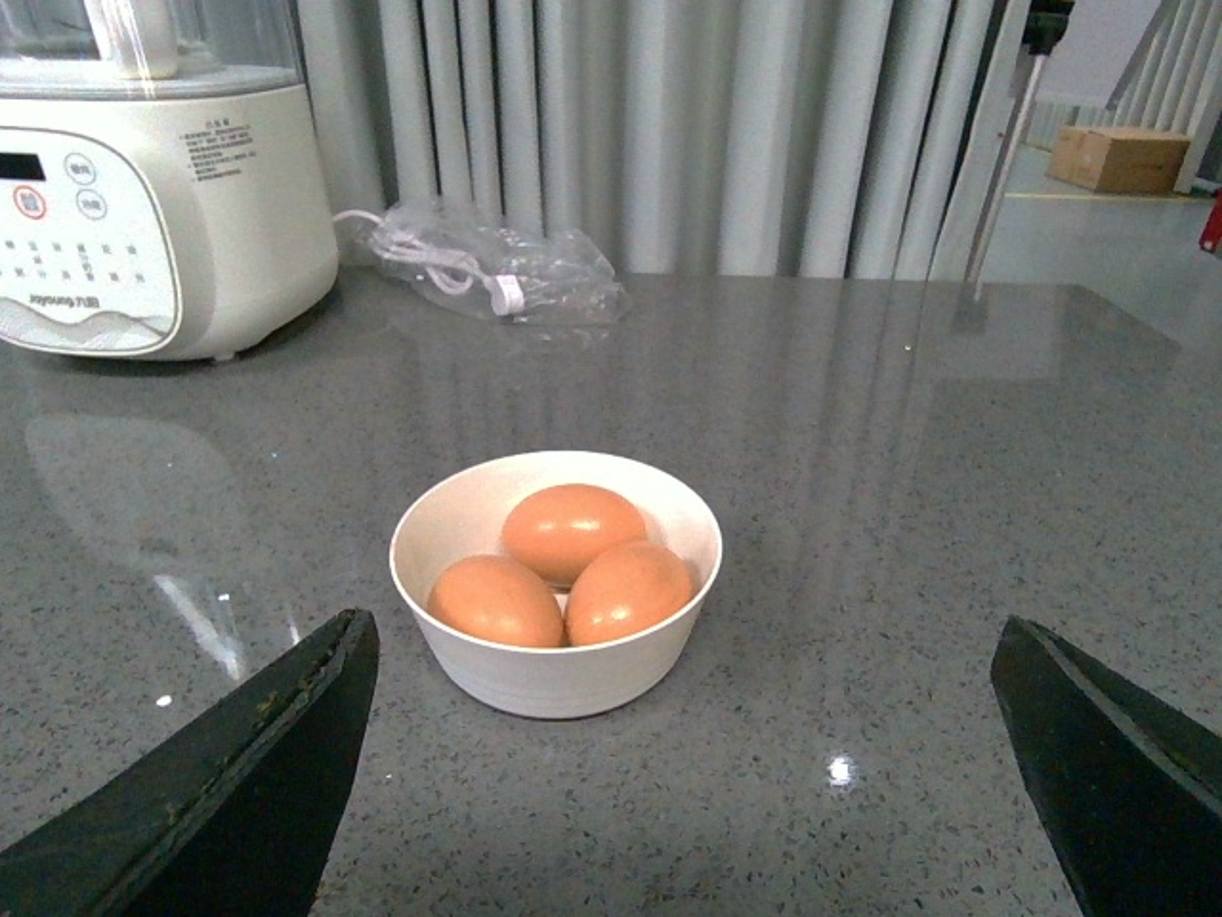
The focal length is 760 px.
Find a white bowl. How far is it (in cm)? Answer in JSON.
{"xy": [451, 524], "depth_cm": 30.1}
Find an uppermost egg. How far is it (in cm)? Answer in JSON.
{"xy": [566, 524], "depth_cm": 29.6}
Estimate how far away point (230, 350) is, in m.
0.513
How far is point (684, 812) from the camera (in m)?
0.232
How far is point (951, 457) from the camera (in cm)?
42.4
